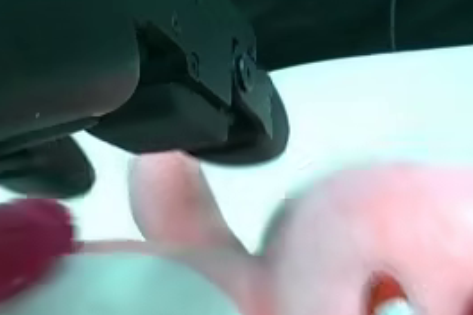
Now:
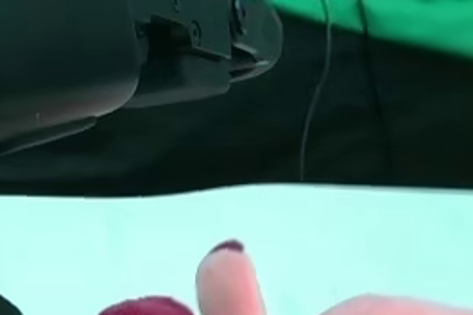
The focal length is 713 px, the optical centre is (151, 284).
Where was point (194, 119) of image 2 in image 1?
[258, 0]
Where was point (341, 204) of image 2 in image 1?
[420, 69]
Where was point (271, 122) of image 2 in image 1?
out of view
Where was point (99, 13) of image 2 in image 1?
on the gripper
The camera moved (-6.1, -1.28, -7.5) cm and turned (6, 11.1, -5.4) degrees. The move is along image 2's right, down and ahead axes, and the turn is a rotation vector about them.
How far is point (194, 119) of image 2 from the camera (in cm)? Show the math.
Match in image 1: (258, 0)
Lens distortion: small
Without the rotation = (258, 0) rotated by (-6, -11.1, 5.4) degrees = (139, 91)
Parallax in x = 139 - 194 = -55 px
Pixels from centre = 139 - 151 = -12 px
Depth = (focal length * move right - pixels from centre * move ahead) / parallax = (713 * (-6.1) - (-12) * (-7.5)) / (-55) = (-4349.3 - 90) / (-55) = -4439.3 / (-55) = 80.7 cm
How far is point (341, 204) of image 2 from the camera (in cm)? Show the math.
Match in image 1: (420, 69)
Lens distortion: small
Without the rotation = (420, 69) rotated by (-6, -11.1, 5.4) degrees = (281, 175)
Parallax in x = 281 - 341 = -60 px
Pixels from centre = 281 - 151 = 130 px
Depth = (focal length * move right - pixels from centre * move ahead) / parallax = (713 * (-6.1) - 130 * (-7.5)) / (-60) = (-4349.3 - (-975)) / (-60) = -3374.3 / (-60) = 56.2 cm
